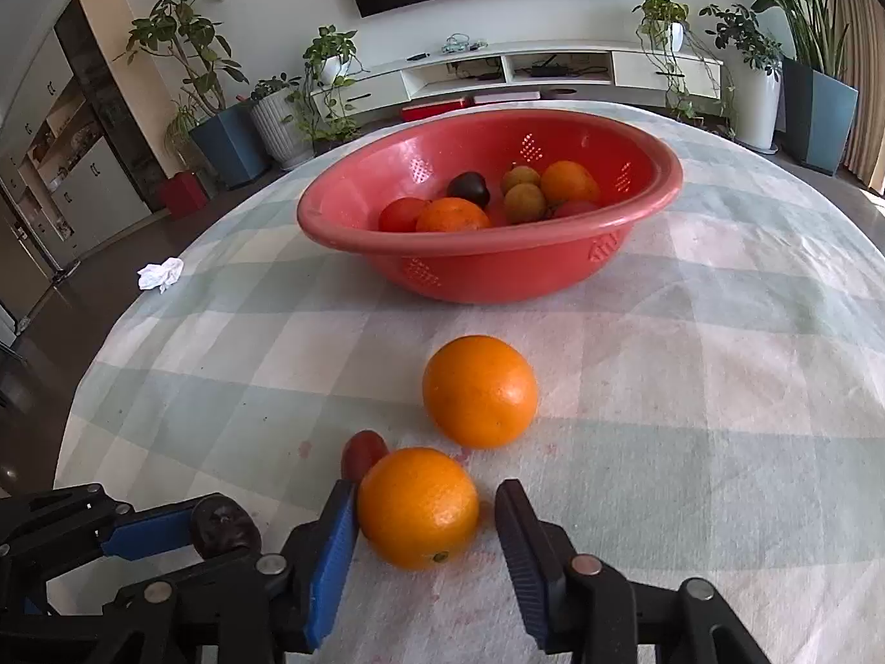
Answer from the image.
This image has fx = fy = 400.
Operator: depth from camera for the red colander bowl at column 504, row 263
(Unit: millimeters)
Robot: 137 millimeters
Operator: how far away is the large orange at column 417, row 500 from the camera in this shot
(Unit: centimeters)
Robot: 10.4 centimeters
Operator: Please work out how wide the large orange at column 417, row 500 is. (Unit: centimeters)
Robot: 3.4 centimeters
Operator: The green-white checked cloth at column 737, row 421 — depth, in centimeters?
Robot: 11.6 centimeters
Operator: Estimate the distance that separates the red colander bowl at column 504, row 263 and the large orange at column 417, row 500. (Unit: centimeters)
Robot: 8.8 centimeters
